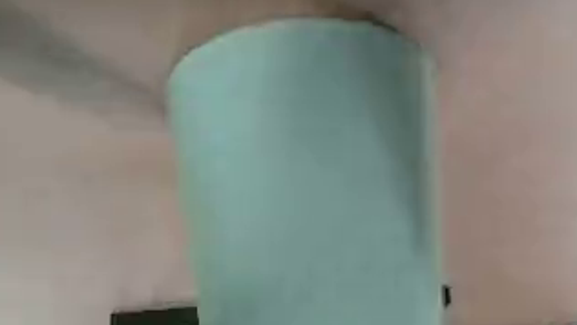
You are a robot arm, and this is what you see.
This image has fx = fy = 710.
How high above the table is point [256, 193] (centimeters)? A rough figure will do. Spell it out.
Four centimetres

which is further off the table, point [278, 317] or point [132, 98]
Point [278, 317]

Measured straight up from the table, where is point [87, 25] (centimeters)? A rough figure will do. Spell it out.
Zero centimetres

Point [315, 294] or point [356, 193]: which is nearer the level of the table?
Point [356, 193]

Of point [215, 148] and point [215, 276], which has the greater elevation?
Point [215, 276]

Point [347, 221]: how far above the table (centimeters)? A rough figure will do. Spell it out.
Five centimetres

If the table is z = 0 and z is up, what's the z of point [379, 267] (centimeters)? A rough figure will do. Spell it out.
Six centimetres

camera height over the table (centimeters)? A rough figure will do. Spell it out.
Ten centimetres

